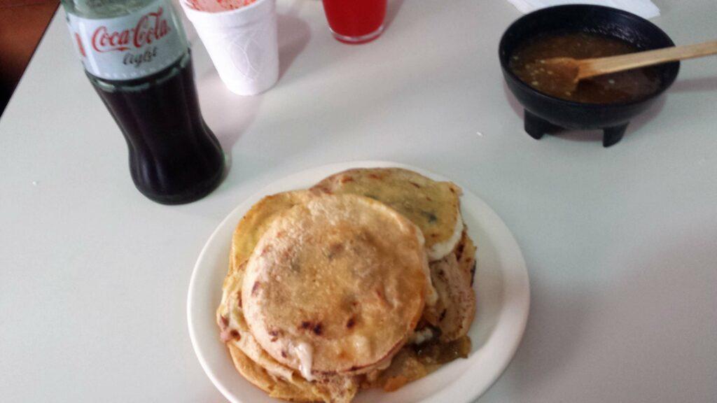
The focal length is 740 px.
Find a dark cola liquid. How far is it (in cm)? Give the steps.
Location: (166, 133)
Endpoints: (140, 79), (196, 199)
Apparent span = sqrt((196 - 140)^2 + (199 - 79)^2) = 132 px
Real span: about 9.2 cm
Depth = focal length * real span / apparent span = 740 * 9.2 / 132 = 51.6 cm
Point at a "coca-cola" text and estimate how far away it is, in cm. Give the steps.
Location: (131, 35)
Endpoints: (92, 46), (167, 24)
Apparent span = sqrt((167 - 92)^2 + (46 - 24)^2) = 78 px
Real span: about 4.6 cm
Depth = focal length * real span / apparent span = 740 * 4.6 / 78 = 43.6 cm
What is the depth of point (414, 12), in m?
0.694
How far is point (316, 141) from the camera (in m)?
0.580
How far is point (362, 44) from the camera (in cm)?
66.4
